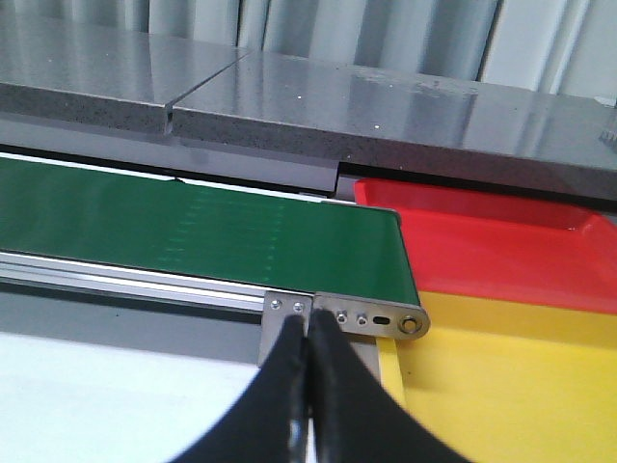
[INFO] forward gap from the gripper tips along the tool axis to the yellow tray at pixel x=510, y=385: 19.9 cm
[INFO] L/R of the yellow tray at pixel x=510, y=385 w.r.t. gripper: Right
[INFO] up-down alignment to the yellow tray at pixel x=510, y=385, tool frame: Down 17.3 cm
